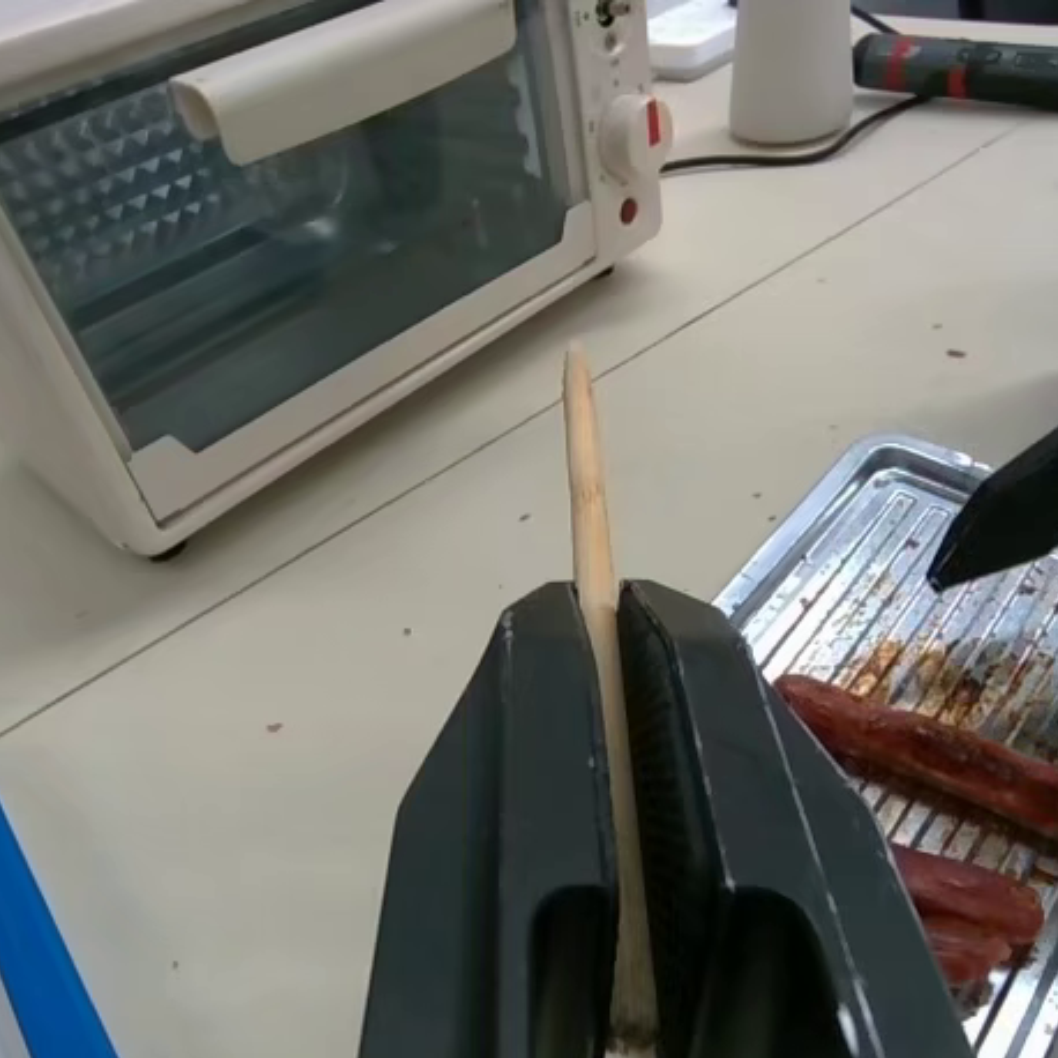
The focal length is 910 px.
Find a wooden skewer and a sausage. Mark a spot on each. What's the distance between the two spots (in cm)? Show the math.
Wooden skewer: at (636, 1015), depth ~ 6.8 cm
Sausage: at (1026, 791), depth ~ 23.1 cm
Difference across the image ~ 12.5 cm
Depth difference = 23.1 - 6.8 = 16.3 cm
Total distance = sqrt(difference across the image**2 + depth difference**2) = sqrt(12.5**2 + 16.3**2) = 20.5 cm
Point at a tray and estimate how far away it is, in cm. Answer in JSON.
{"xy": [837, 601], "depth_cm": 29.8}
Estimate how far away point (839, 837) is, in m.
0.064
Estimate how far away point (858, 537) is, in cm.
31.8
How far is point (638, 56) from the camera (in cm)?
42.0
